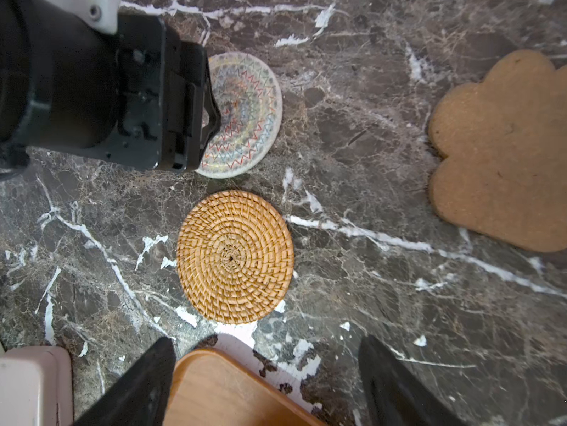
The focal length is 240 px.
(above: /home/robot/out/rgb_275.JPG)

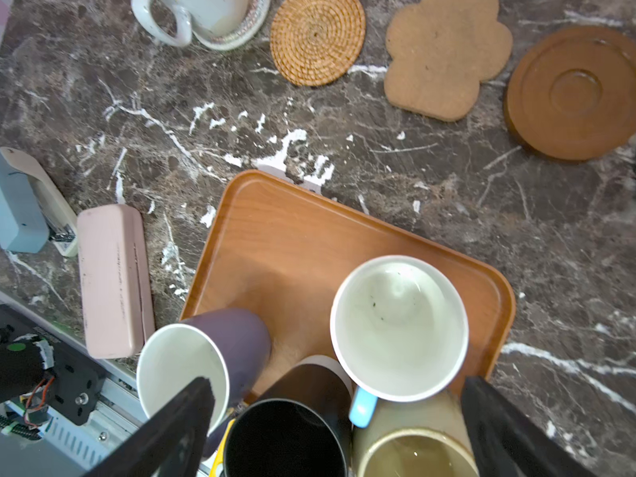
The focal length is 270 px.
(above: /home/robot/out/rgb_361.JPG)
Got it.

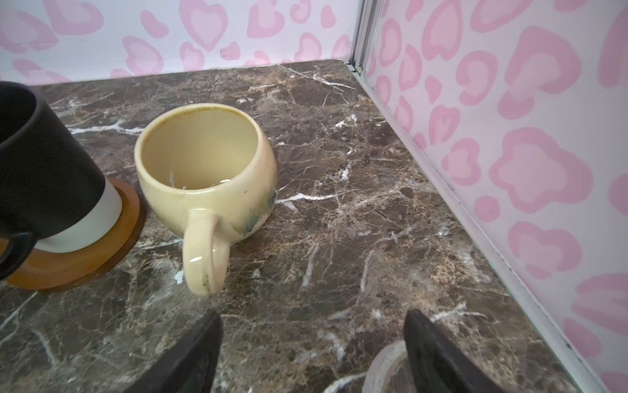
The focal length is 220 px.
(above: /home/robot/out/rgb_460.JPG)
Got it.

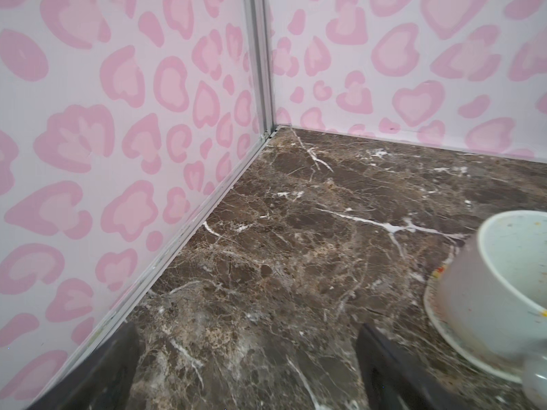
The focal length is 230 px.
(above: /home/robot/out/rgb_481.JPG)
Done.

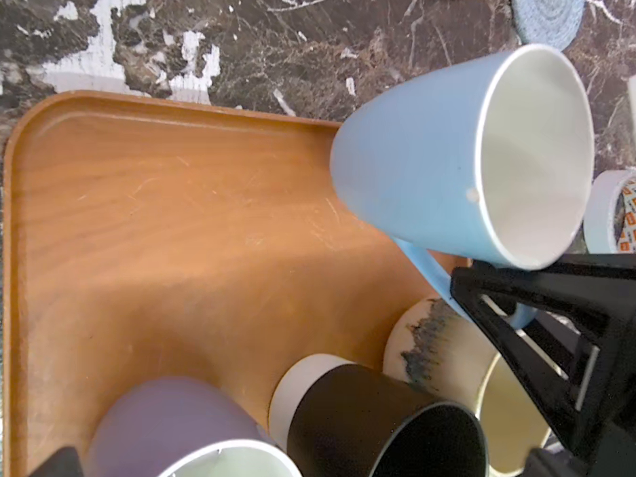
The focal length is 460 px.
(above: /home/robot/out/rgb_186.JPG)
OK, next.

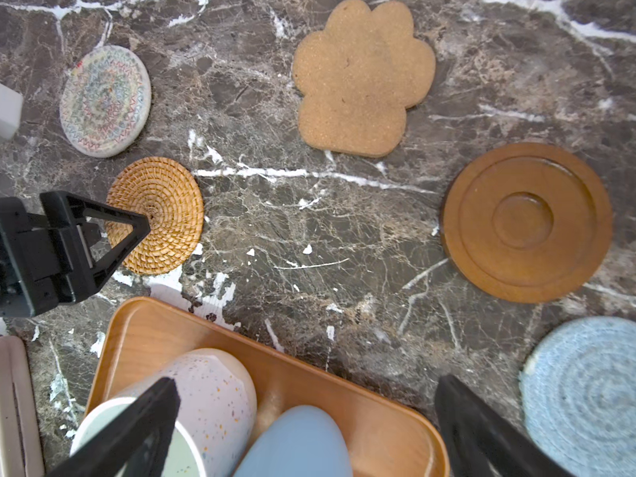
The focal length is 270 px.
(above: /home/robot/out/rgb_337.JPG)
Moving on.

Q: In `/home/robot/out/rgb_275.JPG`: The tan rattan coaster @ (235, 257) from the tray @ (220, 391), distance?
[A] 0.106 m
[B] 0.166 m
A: [A]
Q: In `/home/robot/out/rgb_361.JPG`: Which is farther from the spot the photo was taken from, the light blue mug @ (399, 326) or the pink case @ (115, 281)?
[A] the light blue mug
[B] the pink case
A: [B]
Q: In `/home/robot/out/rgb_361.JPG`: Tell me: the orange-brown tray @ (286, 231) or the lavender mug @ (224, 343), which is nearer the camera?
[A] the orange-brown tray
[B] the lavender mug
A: [B]
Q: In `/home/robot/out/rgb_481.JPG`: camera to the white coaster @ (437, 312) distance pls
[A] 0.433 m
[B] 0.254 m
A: [B]
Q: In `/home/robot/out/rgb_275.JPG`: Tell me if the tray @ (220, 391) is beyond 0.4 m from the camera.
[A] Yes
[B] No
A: [B]
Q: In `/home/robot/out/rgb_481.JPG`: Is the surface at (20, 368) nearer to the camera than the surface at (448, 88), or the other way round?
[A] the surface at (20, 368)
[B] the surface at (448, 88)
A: [A]
